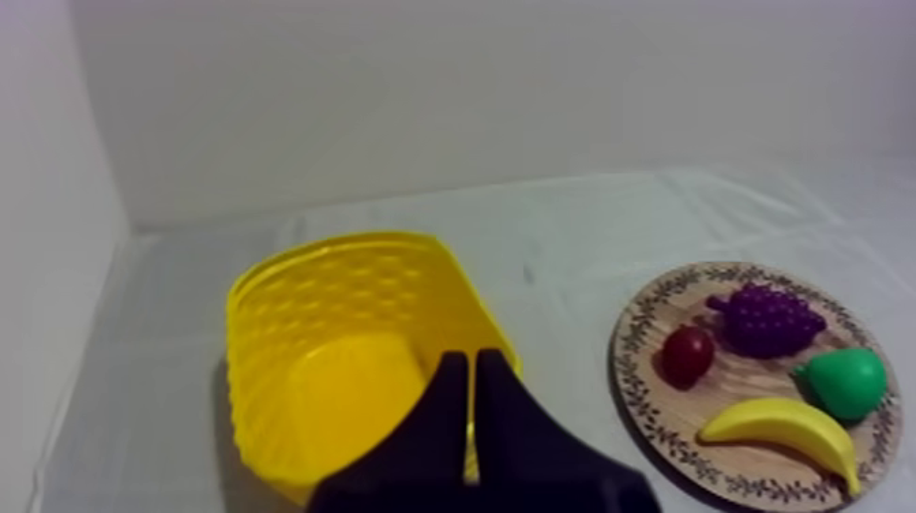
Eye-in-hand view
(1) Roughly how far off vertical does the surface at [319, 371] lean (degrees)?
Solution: 83 degrees
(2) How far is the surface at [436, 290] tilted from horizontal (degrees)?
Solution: 76 degrees
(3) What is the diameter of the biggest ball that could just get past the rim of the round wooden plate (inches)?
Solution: 12 inches
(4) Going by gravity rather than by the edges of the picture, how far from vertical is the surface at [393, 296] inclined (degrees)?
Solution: 12 degrees
